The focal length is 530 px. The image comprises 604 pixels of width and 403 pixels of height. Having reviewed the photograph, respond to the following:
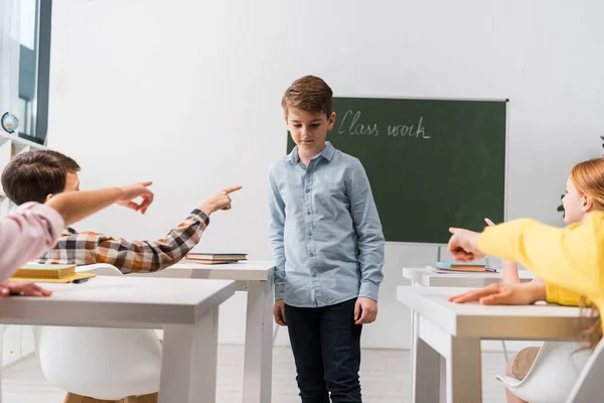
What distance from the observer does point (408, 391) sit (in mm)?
2828

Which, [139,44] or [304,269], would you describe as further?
[139,44]

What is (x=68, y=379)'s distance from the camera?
1.23 m

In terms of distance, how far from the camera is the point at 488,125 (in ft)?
11.8

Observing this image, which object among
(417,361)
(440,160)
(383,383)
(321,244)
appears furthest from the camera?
(440,160)

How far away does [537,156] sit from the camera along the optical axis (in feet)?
12.8

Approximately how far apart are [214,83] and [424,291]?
10.5ft

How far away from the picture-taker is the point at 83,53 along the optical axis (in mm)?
4043

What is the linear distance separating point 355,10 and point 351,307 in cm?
292

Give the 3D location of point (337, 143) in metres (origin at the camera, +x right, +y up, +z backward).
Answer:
(0.25, 0.40, -3.69)

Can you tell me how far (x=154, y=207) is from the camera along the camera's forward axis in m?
3.95

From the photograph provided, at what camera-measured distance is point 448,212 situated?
3623 mm

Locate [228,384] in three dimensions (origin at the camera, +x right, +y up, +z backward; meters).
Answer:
(-0.40, -0.99, -2.87)

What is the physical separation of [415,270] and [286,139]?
185 cm

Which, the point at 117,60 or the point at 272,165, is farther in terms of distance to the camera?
the point at 117,60

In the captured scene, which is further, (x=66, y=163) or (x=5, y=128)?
(x=5, y=128)

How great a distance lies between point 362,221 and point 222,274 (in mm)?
516

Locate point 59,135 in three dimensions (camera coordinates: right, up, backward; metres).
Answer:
(-1.83, 0.50, -4.00)

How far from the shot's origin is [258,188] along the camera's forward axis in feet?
13.0

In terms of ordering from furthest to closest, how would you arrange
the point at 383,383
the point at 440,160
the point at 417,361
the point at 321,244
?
the point at 440,160, the point at 383,383, the point at 321,244, the point at 417,361

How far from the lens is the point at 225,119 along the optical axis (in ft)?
13.1

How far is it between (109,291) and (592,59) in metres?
4.12

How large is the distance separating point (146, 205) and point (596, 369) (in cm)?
90
